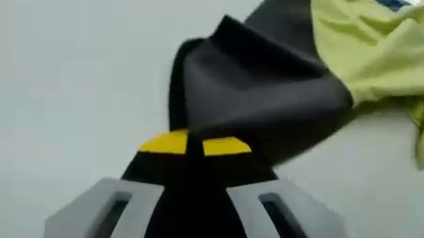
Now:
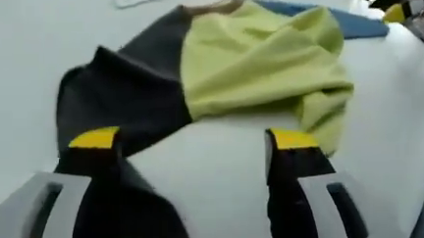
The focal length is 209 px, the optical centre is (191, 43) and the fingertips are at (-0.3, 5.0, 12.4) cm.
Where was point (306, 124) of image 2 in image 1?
out of view
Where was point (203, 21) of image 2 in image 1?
[323, 1]
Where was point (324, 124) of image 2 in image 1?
out of view
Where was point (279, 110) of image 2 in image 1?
[403, 107]
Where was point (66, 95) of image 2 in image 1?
[188, 69]
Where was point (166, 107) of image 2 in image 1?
[318, 93]
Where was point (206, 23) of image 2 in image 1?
[327, 3]
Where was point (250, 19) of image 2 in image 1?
[362, 6]
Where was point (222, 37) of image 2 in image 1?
[347, 22]
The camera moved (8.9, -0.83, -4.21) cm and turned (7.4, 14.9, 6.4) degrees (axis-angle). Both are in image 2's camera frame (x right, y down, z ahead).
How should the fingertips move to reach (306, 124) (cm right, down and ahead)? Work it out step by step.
Match in image 1: out of view, so can't triangulate
Depth: about 16.8 cm
Right of the camera: about 11.0 cm
Down from the camera: about 7.9 cm
Offset = (right, down, depth) - fingertips = (11.0, 7.9, 16.8) - (-0.3, 5.0, 12.4) = (11.3, 2.9, 4.4) cm
Between the fingers? no
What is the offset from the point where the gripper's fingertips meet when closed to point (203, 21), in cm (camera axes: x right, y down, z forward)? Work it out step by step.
Match in image 1: (323, 1)
Lens distortion: too large to triangulate
Depth: about 32.1 cm
Right of the camera = (x - centre x) * depth / focal length = (203 - 191) * 32.1 / 209 = 1.8 cm
Down from the camera = (y - centre y) * depth / focal length = (21 - 43) * 32.1 / 209 = -3.4 cm
Offset = (right, down, depth) - fingertips = (1.8, -3.4, 32.1) - (-0.3, 5.0, 12.4) = (2.1, -8.4, 19.7) cm
Between the fingers? no
